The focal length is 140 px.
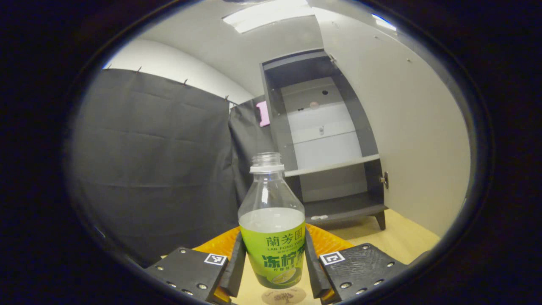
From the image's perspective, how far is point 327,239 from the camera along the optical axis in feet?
0.28

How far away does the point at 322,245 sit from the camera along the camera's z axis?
0.08m

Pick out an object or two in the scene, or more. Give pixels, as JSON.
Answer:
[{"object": "clear bottle", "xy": [272, 237]}, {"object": "grey cabinet", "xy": [326, 169]}, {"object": "small round brown coaster", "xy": [284, 295]}]

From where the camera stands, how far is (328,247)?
0.246 ft
